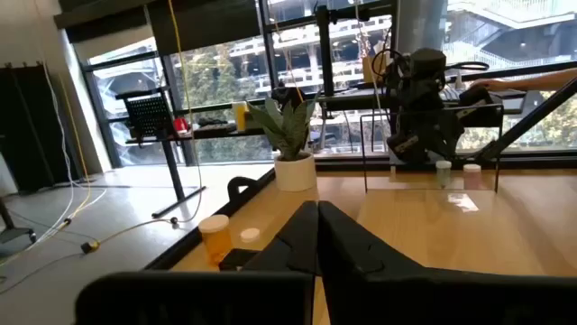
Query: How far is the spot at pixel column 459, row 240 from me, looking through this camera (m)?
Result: 0.333 m.
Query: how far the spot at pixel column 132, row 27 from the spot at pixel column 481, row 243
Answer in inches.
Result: 150.3 in.
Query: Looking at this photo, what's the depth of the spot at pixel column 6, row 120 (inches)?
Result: 124.3 in.
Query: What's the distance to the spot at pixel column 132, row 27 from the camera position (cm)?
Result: 317.9 cm.
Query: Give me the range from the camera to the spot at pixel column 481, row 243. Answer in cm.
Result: 32.3 cm.
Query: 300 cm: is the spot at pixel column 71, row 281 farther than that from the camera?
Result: No.
